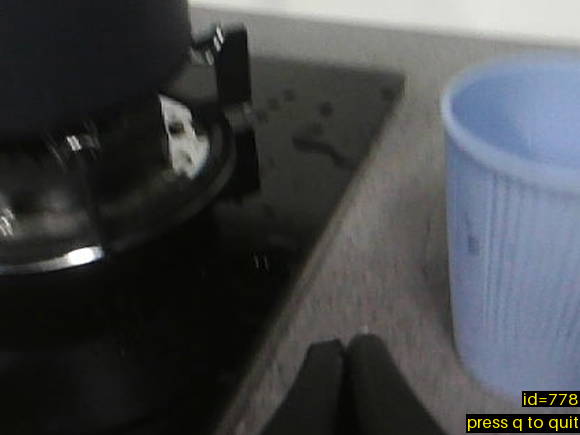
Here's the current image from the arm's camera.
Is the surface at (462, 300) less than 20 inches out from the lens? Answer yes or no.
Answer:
Yes
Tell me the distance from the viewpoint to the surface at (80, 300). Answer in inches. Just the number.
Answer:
11.4
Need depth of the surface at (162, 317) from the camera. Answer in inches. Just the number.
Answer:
11.0
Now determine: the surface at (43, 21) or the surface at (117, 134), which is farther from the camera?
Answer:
surface at (117, 134)
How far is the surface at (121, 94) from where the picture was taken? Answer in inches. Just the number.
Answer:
11.8
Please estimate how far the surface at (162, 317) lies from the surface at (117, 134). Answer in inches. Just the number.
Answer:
3.7
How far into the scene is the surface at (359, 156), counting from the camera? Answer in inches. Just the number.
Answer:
14.6
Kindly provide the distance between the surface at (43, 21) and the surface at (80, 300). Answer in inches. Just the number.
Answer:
4.4
